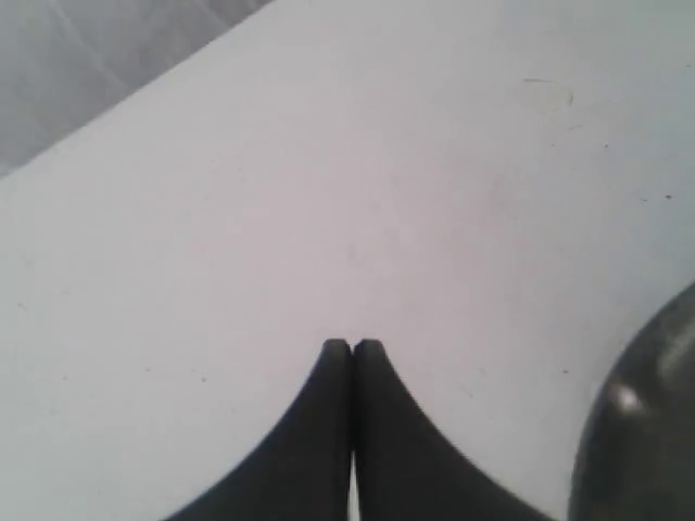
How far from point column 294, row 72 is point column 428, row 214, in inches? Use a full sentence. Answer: Between point column 428, row 214 and point column 294, row 72, the distance is 7.8 in.
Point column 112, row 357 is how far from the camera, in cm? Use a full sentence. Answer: In this image, the depth of point column 112, row 357 is roughly 37.1 cm.
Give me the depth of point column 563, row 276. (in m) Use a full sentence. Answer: The range from the camera to point column 563, row 276 is 0.266 m.
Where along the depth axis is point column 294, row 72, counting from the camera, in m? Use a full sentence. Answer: The z-distance from the camera to point column 294, row 72 is 0.442 m.
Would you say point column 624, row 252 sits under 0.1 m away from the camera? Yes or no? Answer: no
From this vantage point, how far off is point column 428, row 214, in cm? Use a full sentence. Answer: Point column 428, row 214 is at a depth of 31.7 cm.
